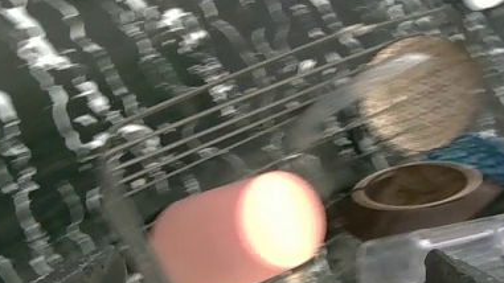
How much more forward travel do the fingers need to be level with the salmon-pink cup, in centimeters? Roughly 10.2 cm.
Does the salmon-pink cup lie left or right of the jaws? It's left for the salmon-pink cup.
